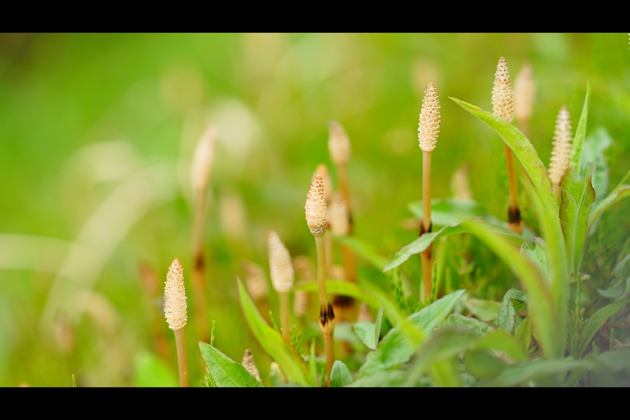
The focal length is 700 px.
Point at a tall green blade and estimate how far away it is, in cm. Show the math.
Pixel: (273, 342)
Endpoints: (237, 279), (306, 386)
Size in the image = √((306 - 237)² + (386 - 279)²) = 127 px
Real size ≈ 4.6 cm
Depth = focal length × real size / size in the image = 700 × 4.6 / 127 = 25.4 cm
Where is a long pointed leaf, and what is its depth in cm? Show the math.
Pixel: (520, 152)
Endpoints: (454, 98), (557, 210)
Size in the image = √((557 - 454)² + (210 - 98)²) = 152 px
Real size ≈ 5.2 cm
Depth = focal length × real size / size in the image = 700 × 5.2 / 152 = 23.9 cm
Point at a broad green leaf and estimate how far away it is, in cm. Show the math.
Pixel: (531, 284)
Endpoints: (472, 220), (562, 349)
Size in the image = √((562 - 472)² + (349 - 220)²) = 157 px
Real size ≈ 4.7 cm
Depth = focal length × real size / size in the image = 700 × 4.7 / 157 = 21.0 cm
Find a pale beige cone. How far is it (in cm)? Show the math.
Pixel: (560, 147)
Endpoints: (556, 185), (566, 105)
Size in the image = √((566 - 556)² + (185 - 105)²) = 81 px
Real size ≈ 3.0 cm
Depth = focal length × real size / size in the image = 700 × 3.0 / 81 = 25.9 cm
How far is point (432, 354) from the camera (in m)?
0.19
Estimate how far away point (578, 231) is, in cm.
24.6
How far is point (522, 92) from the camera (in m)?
0.28
